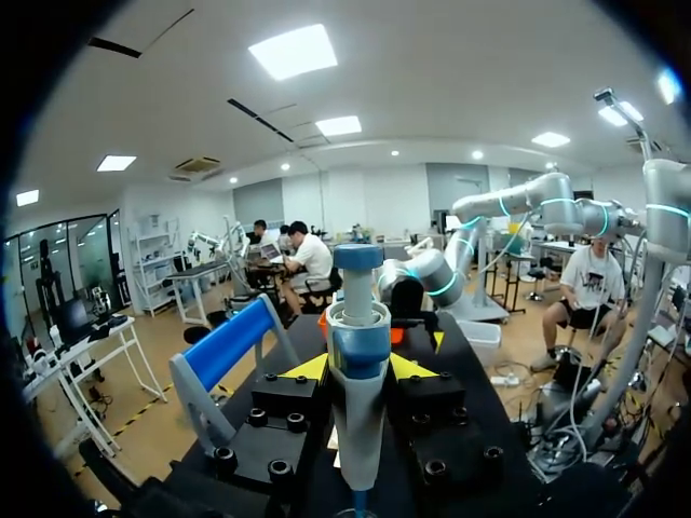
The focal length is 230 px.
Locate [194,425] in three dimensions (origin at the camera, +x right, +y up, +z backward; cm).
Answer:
(-28.2, -27.1, -25.3)

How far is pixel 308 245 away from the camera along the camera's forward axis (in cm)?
253.1

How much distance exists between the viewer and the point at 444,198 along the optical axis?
523.6 centimetres

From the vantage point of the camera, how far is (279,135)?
114.65 inches

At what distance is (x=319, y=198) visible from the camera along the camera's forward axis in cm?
538.3

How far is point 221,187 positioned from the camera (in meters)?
4.987

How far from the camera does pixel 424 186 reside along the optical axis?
17.013 ft

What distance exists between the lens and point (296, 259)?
2480 mm

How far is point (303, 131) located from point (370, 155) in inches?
72.04

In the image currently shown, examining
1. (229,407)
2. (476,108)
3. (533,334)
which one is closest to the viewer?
(229,407)

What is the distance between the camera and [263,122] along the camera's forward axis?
7.710ft

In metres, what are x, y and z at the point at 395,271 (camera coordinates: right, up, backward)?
(0.104, -0.003, -0.604)

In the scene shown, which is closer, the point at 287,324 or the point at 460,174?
the point at 287,324

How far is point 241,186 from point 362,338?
21.661ft

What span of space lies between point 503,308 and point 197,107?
4.190 m

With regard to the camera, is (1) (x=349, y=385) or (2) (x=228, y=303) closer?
(1) (x=349, y=385)

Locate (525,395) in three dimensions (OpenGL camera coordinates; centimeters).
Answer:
(118.2, -88.0, -110.2)

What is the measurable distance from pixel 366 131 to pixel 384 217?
244.5cm

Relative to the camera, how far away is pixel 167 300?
10.744ft

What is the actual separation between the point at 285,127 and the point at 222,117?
3.280 ft

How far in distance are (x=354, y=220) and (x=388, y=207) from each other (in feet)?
2.848

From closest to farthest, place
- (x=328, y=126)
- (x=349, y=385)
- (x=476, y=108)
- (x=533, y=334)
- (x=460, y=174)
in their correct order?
(x=349, y=385), (x=533, y=334), (x=476, y=108), (x=328, y=126), (x=460, y=174)

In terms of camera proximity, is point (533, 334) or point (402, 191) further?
point (402, 191)
